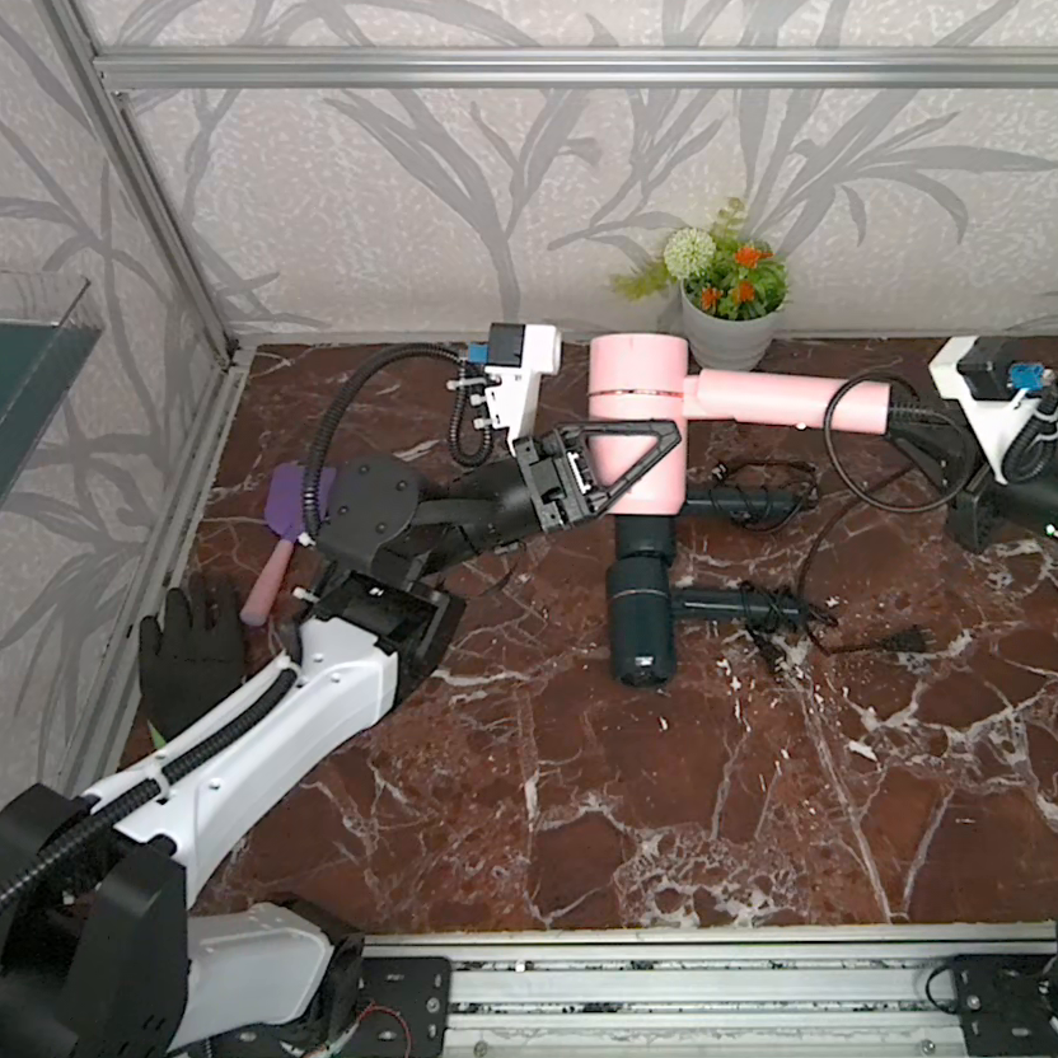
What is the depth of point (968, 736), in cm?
89.6
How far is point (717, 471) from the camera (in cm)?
108.3
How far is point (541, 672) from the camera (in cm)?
93.9
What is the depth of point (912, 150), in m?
1.065
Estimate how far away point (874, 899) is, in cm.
80.6
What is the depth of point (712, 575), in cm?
101.3
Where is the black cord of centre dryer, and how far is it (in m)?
(721, 467), 1.081 m
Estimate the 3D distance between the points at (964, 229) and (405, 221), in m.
0.685
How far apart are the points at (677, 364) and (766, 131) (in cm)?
52.4
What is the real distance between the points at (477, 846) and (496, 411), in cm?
43.5
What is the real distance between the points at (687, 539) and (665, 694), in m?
0.180
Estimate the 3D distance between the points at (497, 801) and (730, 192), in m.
0.708
